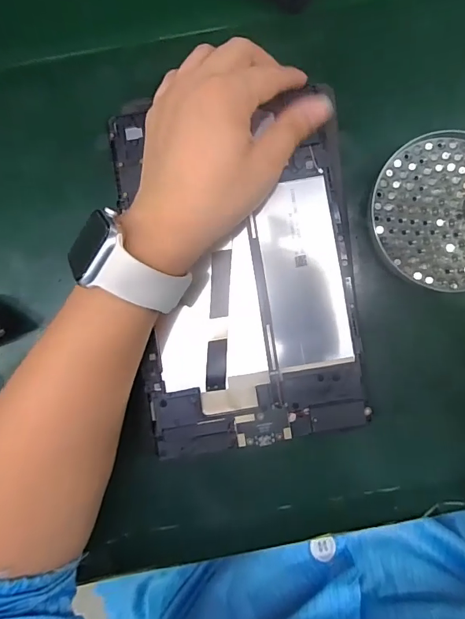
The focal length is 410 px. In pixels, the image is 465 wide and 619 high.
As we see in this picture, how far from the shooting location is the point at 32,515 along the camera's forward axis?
9.89 inches

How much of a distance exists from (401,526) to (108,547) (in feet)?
0.77

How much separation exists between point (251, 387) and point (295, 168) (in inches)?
6.12

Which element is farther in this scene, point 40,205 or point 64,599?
point 40,205

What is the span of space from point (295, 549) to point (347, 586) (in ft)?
0.19

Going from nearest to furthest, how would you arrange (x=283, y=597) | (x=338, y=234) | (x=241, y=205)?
(x=241, y=205)
(x=338, y=234)
(x=283, y=597)

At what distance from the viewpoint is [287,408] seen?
28.6 cm

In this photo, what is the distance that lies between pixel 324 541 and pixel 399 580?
0.06 m

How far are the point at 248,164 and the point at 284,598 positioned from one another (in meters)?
0.31

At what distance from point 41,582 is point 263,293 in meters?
0.21

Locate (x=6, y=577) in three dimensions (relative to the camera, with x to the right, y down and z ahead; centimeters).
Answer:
(-11.6, 13.9, 24.6)

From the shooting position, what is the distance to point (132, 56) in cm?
29.9

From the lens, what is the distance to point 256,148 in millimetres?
235

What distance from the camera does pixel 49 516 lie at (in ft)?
0.85

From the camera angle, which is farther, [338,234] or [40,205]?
[40,205]

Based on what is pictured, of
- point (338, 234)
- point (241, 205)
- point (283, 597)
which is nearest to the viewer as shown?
point (241, 205)

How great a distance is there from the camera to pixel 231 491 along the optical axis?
1.029 ft

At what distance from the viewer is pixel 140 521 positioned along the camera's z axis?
0.33m

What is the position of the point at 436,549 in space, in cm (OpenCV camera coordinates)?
(17.2, 19.8, 34.5)

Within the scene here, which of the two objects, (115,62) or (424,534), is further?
(424,534)

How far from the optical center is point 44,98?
0.32 metres

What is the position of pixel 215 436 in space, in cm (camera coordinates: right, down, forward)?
(-0.9, 8.5, 29.4)

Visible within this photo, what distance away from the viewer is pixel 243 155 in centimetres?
22.9
